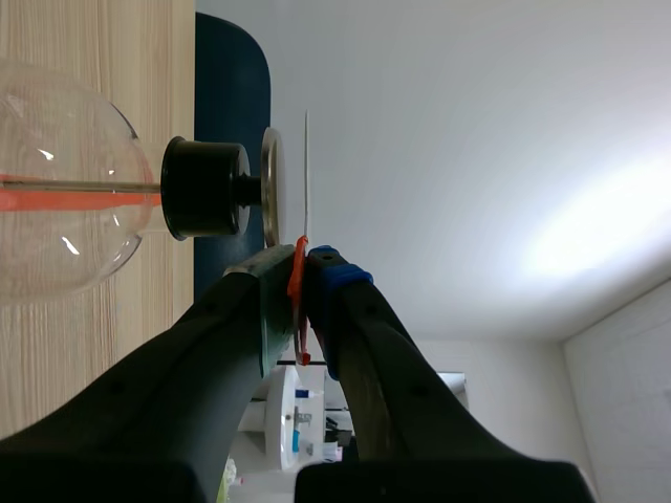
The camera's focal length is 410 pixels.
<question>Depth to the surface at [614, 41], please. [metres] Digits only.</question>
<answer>0.90</answer>
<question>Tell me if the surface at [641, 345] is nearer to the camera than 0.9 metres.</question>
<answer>No</answer>
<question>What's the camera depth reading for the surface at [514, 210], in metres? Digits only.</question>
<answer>1.41</answer>
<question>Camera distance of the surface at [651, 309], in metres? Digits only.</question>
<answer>1.86</answer>
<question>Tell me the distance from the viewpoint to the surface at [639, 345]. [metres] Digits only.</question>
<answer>1.92</answer>
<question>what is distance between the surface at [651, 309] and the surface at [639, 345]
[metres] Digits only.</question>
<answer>0.19</answer>
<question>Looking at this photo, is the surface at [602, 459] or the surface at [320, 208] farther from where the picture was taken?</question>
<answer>surface at [602, 459]</answer>
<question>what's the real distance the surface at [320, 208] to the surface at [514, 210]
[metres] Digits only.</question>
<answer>0.67</answer>
